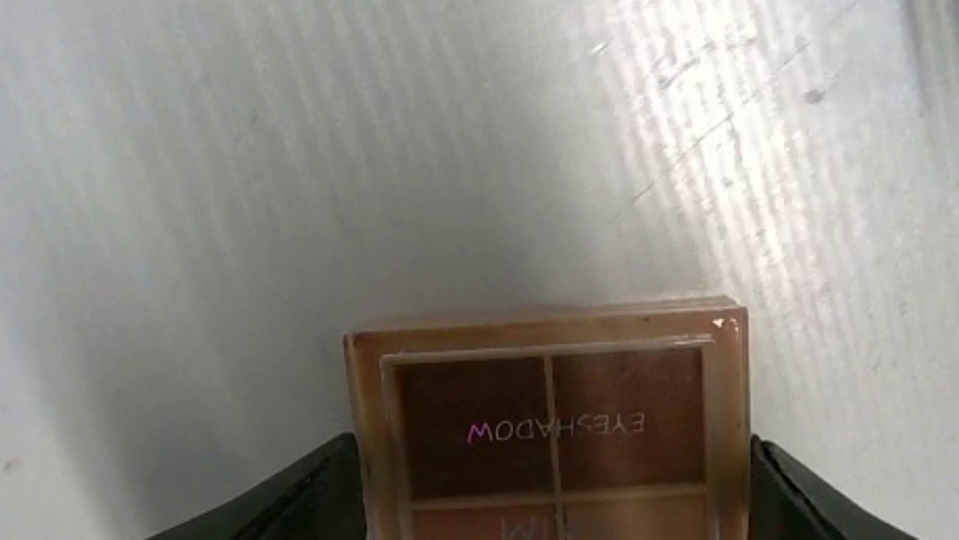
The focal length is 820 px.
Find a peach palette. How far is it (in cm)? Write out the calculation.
Pixel: (557, 459)
Edge pixels: (368, 499), (745, 479)
Size in the image = √((745 - 368)² + (499 - 479)²) = 378 px
Physical size ≈ 6.7 cm
Distance = focal length × physical size / size in the image = 820 × 6.7 / 378 = 14.5 cm
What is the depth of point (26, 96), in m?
0.131
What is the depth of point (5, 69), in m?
0.130
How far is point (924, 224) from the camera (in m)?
0.142
